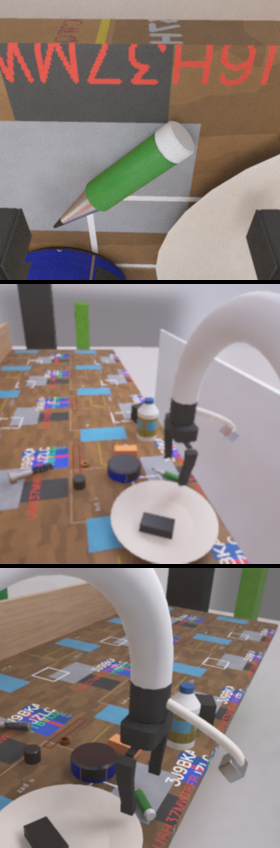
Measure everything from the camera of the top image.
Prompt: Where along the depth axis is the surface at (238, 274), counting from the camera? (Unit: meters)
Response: 0.228

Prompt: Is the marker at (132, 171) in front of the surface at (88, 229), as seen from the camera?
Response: Yes.

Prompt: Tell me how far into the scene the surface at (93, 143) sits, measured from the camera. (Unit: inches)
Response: 6.2

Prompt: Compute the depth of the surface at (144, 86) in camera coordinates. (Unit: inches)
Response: 5.4

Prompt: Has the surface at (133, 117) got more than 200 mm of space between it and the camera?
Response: No.

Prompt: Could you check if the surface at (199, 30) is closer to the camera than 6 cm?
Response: No.

